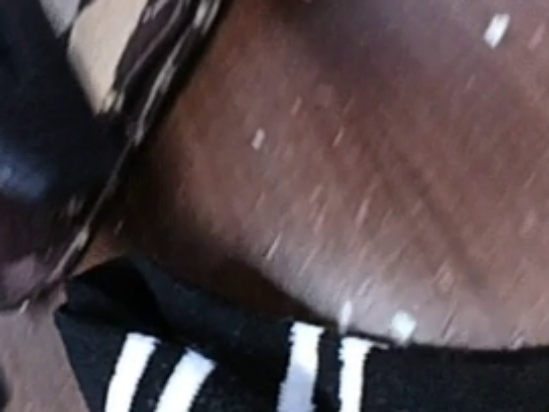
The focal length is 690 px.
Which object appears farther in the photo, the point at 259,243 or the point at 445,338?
the point at 259,243

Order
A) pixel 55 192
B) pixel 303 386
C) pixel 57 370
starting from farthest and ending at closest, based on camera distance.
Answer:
pixel 57 370, pixel 303 386, pixel 55 192

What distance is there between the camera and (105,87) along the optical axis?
132mm

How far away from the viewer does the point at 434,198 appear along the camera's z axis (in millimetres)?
90

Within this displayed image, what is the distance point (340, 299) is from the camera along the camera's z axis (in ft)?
0.32

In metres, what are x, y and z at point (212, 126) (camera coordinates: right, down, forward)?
(-0.011, -0.015, 0.126)

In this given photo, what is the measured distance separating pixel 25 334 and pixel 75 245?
36mm

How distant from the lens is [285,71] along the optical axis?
0.11 metres

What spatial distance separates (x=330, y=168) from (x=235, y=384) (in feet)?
0.12

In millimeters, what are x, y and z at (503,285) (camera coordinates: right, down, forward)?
(28, 10, 80)

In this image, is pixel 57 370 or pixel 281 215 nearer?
pixel 281 215

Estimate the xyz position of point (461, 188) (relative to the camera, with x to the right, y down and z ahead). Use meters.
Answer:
(0.024, -0.002, 0.087)

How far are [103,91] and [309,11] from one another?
0.150ft

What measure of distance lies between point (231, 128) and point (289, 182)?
0.02 m

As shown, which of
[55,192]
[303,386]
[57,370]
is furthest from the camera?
[57,370]

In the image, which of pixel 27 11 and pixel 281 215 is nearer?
pixel 27 11

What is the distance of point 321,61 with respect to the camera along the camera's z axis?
0.11 meters

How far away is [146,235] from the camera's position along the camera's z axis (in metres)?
0.14

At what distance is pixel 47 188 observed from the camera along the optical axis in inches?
2.77

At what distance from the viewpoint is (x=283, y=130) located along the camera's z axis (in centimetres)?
11.2

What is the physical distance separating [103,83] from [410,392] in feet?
0.28

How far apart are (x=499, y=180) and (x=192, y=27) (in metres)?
0.07

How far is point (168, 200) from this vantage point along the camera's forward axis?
0.13 meters
